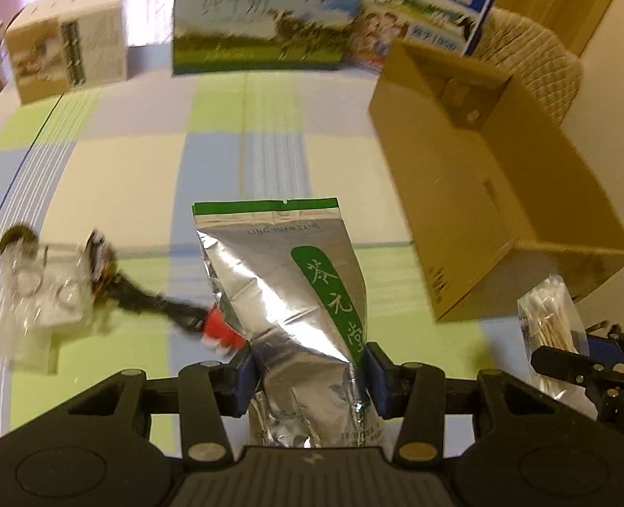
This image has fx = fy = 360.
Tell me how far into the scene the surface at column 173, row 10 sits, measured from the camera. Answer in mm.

Roughly 387 mm.

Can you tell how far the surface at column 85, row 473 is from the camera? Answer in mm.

Roughly 45 mm.

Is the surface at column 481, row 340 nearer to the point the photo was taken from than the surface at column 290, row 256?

No.

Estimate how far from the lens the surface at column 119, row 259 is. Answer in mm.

Roughly 302 mm.

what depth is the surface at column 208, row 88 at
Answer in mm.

Roughly 471 mm.

